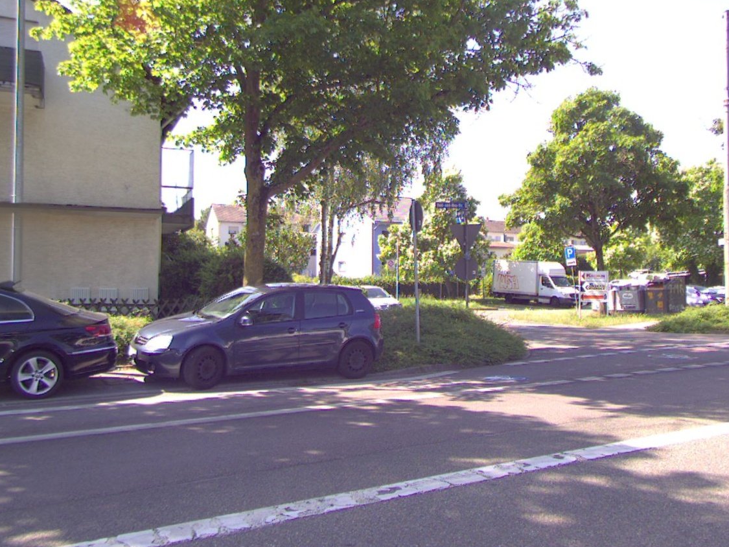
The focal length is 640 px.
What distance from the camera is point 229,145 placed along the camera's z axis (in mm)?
15729

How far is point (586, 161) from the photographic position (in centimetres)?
2737

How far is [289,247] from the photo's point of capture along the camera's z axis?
81.9ft

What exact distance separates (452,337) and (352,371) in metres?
2.83

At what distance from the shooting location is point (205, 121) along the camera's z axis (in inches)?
617

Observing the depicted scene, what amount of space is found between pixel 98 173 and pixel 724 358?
51.4ft

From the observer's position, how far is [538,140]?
27975 millimetres

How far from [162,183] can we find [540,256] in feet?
107

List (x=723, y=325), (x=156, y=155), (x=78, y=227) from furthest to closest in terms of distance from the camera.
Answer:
1. (x=723, y=325)
2. (x=156, y=155)
3. (x=78, y=227)

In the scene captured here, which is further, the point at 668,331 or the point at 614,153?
the point at 614,153

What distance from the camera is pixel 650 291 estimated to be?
3188 cm

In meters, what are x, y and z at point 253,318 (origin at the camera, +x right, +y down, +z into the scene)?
(-1.69, 0.66, 9.66)

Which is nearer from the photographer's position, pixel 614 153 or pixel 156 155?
pixel 156 155

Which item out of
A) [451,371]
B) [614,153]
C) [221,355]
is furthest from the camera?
[614,153]

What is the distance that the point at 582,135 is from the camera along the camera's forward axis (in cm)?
2696

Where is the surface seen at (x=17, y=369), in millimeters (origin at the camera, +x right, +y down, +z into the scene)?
(-4470, 1190, 8084)

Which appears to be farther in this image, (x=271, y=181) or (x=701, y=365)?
(x=271, y=181)

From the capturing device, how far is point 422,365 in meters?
11.5

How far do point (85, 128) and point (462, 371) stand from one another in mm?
12661

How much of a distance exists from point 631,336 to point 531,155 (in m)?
13.0

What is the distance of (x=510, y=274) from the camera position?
1881 inches

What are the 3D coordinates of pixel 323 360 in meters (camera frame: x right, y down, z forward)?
(-0.67, 1.35, 10.35)

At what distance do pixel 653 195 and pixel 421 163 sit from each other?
13894 mm
